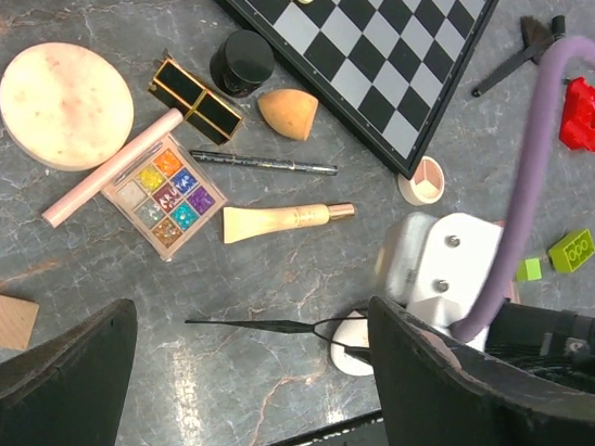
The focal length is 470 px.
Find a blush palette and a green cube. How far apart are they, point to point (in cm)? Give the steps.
Blush palette: at (163, 192), depth ≈ 35.9 cm
Green cube: at (572, 251), depth ≈ 58.1 cm
Gap across the image ≈ 46.9 cm
Depth gap = 58.1 - 35.9 = 22.2 cm
Straight-line distance = sqrt(gap across the image^2 + depth gap^2) = sqrt(46.9^2 + 22.2^2) = 51.9 cm
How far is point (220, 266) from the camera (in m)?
0.381
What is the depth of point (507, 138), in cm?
56.9
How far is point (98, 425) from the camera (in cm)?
11.0
